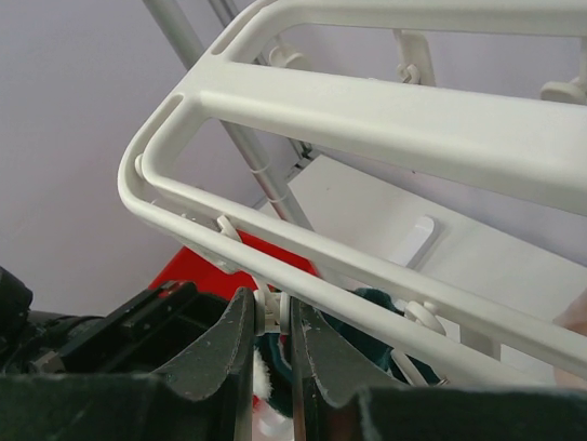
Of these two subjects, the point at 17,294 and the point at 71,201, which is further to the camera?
the point at 71,201

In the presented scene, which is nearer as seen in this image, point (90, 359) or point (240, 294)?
point (240, 294)

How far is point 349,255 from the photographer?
0.115 meters

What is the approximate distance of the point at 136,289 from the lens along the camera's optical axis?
0.891 metres

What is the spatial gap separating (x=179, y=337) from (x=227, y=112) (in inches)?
5.05

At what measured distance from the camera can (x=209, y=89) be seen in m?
0.178

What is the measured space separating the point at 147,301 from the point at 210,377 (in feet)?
0.579

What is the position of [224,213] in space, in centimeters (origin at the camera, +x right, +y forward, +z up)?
(-2.2, 13.8, 0.2)

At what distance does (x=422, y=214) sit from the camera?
2.148 feet

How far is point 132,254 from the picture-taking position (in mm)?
856

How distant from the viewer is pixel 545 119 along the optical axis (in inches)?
4.48

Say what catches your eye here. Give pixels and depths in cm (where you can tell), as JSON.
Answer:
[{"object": "teal sock", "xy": [365, 341]}, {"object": "white clip", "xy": [279, 307], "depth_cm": 13.6}]

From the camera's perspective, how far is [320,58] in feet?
2.142

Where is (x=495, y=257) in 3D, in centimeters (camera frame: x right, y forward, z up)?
(26.3, 55.1, -4.9)

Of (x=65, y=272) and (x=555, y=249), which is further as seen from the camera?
(x=65, y=272)

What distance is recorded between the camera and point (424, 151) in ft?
0.411

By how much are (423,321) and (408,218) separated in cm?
58.0
